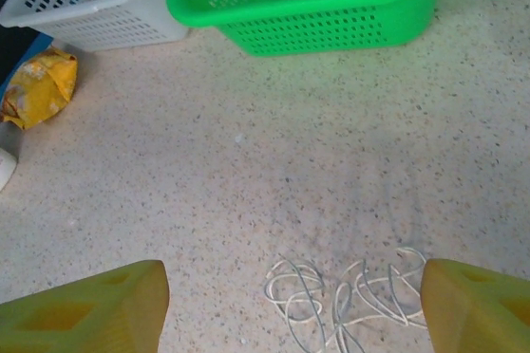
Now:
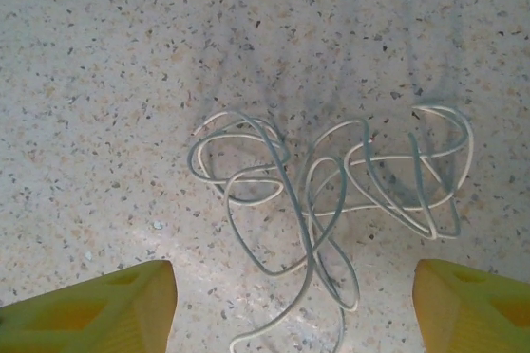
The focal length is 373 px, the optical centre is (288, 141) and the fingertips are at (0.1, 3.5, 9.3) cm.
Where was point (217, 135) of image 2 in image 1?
[280, 275]
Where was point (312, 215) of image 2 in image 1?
[342, 326]
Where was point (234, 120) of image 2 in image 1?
[290, 265]
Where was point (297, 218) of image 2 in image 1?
[332, 329]
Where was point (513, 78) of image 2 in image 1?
[454, 227]
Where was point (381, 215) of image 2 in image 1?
[386, 323]
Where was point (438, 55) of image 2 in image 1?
[408, 217]
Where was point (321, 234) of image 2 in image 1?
[349, 339]
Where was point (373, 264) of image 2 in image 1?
out of view
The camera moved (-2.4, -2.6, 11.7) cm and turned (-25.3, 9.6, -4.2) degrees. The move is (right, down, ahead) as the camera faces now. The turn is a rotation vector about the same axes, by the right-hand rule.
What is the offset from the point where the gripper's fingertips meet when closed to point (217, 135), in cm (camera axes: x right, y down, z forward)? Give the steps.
Match in image 1: (280, 275)
Lens distortion: small
With the camera's turn undone = (280, 275) rotated by (25.3, -9.6, 4.2) degrees = (214, 102)
Disparity in y = 102 - 135 = -33 px
Pixels from centre = 102 - 141 = -39 px
Depth = (focal length * move down - pixels from centre * move ahead) / disparity = (373 * (-2.6) - (-39) * 11.7) / (-33) = (-969.8 - (-456.3)) / (-33) = -513.5 / (-33) = 15.6 cm
Right of the camera = (x - centre x) * depth / focal length = (217 - 288) * 15.6 / 373 = -3.0 cm
Down from the camera = (y - centre y) * depth / focal length = (135 - 141) * 15.6 / 373 = -0.3 cm
From the fingertips = (right, down, depth) - fingertips = (-3.0, -0.3, 15.6) - (0.1, 3.5, 9.3) = (-3.1, -3.8, 6.3) cm
Between the fingers? no
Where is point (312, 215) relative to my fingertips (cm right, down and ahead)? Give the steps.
Match in image 1: (342, 326)
Lens distortion: small
With the camera's turn undone = (342, 326) rotated by (25.3, -9.6, 4.2) degrees = (269, 148)
Disparity in y = 148 - 215 = -67 px
Pixels from centre = 148 - 141 = 7 px
Depth = (focal length * move down - pixels from centre * move ahead) / disparity = (373 * (-2.6) - 7 * 11.7) / (-67) = (-969.8 - 81.9) / (-67) = -1051.7 / (-67) = 15.7 cm
Right of the camera = (x - centre x) * depth / focal length = (312 - 288) * 15.7 / 373 = 1.0 cm
Down from the camera = (y - centre y) * depth / focal length = (215 - 141) * 15.7 / 373 = 3.1 cm
From the fingertips = (right, down, depth) - fingertips = (1.0, 3.1, 15.7) - (0.1, 3.5, 9.3) = (0.9, -0.4, 6.4) cm
Between the fingers? no
